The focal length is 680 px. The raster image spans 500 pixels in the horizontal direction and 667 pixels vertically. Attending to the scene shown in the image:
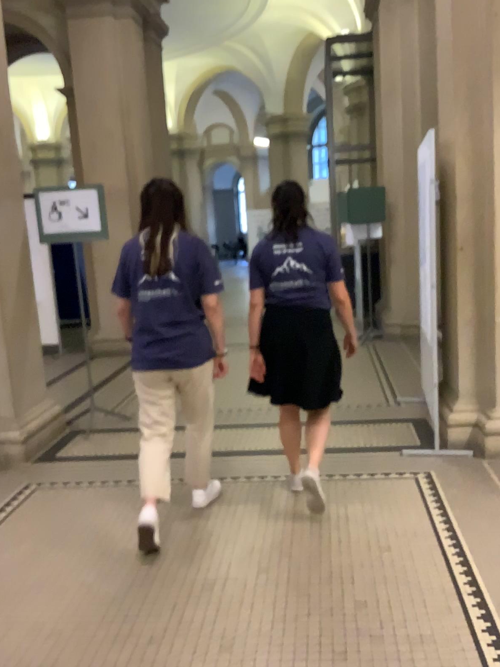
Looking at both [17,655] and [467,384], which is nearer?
[17,655]

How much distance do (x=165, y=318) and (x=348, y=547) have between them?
4.37 ft

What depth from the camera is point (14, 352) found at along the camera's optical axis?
186 inches

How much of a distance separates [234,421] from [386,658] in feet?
9.23

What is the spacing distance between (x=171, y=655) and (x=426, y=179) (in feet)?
9.50

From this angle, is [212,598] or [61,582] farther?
[61,582]

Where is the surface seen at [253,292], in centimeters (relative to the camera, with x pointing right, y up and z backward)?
(2, 21, -346)

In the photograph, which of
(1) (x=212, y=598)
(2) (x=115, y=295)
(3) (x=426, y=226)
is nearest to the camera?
(1) (x=212, y=598)

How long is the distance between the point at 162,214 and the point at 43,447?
2.27m

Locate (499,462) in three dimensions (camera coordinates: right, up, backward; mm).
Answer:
(1468, -761, -3957)

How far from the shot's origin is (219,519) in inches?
136

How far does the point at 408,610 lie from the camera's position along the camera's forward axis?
99.0 inches

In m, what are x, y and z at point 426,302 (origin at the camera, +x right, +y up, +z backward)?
(1.11, 0.20, -4.24)

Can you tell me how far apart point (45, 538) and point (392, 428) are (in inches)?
94.4

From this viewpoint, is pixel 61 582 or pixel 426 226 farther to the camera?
pixel 426 226

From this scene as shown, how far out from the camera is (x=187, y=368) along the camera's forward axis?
319cm

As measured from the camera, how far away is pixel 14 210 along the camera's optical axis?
4600 millimetres

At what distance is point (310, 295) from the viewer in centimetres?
337

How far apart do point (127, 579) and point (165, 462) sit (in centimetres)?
54

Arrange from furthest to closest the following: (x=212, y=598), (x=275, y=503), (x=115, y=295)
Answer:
(x=275, y=503) > (x=115, y=295) > (x=212, y=598)

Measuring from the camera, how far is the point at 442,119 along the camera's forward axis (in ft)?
13.7

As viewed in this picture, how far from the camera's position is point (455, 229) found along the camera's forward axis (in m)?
4.16

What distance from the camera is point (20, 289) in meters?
4.73
